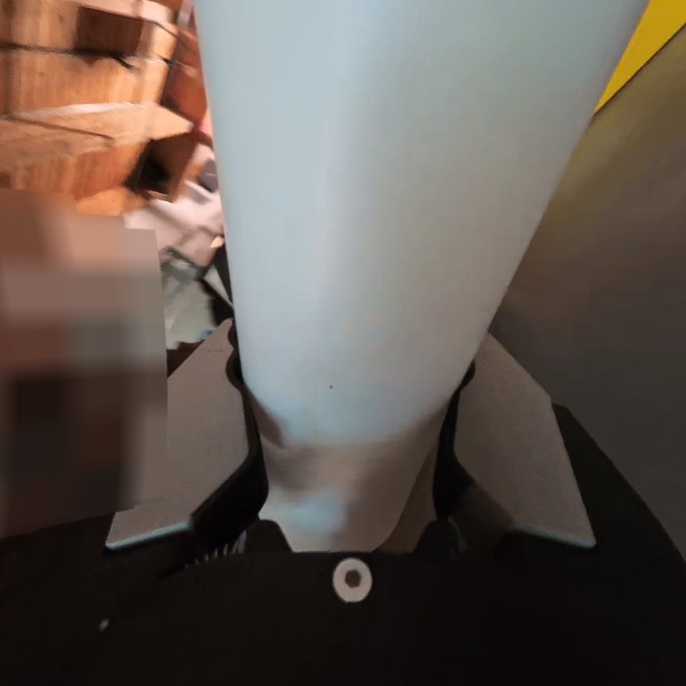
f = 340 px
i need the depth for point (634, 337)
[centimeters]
About 17.3cm.
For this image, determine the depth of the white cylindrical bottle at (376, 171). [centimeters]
About 5.0cm.
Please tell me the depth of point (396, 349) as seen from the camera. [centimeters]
About 7.1cm.
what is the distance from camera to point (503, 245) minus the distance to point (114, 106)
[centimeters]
About -378.0cm.
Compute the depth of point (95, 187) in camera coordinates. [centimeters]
About 439.7cm.
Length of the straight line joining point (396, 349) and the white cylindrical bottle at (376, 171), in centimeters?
About 3.4cm.
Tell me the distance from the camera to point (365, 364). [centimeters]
About 7.3cm.
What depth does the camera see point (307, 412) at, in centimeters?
About 8.4cm.
